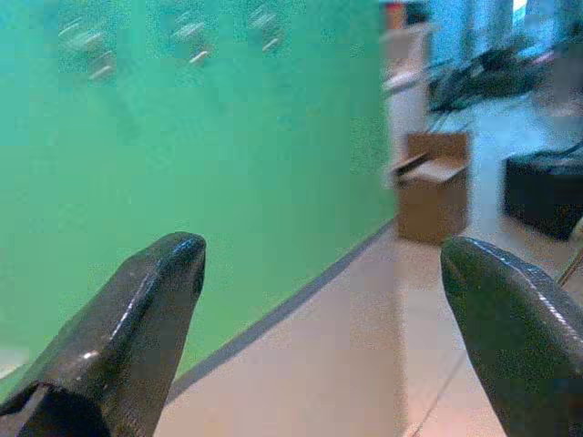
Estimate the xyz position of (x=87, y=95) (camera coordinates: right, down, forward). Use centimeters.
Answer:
(-14.4, -8.9, 25.3)

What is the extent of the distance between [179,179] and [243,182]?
0.225 feet

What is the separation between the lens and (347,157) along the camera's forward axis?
18.85 inches

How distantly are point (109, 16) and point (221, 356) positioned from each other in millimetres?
310

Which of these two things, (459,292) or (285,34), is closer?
(459,292)

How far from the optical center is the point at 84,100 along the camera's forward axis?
25.2 cm

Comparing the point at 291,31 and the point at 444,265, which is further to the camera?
the point at 291,31

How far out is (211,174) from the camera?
334 mm

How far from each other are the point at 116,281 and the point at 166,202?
9.80 inches

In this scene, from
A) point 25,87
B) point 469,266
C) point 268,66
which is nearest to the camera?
point 469,266

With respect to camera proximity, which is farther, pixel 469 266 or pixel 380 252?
pixel 380 252

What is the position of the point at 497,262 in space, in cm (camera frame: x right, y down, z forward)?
(4.4, 0.9, 8.0)

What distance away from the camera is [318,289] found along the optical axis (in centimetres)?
47.3

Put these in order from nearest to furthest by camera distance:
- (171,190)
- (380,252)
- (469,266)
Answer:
(469,266), (171,190), (380,252)

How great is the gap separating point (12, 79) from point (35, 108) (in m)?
0.019

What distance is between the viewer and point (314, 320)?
0.476 meters

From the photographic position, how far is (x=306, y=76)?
406mm

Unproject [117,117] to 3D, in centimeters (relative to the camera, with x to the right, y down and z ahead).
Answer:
(-13.1, -7.8, 27.0)

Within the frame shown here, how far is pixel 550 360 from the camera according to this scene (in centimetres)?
6.1

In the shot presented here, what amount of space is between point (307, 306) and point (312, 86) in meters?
0.263

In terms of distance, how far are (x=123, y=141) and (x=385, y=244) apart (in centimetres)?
42.4

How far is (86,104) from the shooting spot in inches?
9.96

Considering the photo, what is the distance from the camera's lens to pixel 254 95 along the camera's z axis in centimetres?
35.8
